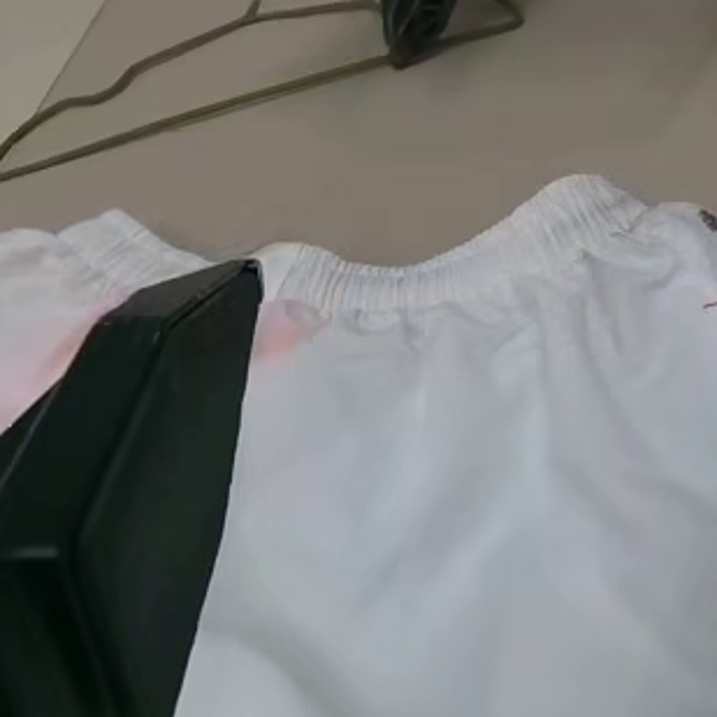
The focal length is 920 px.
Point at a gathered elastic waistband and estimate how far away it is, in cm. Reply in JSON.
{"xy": [578, 212], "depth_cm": 29.8}
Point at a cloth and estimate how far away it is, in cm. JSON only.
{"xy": [558, 507], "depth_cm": 23.7}
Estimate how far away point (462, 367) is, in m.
0.277
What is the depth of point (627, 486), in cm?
23.6
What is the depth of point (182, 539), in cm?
7.7
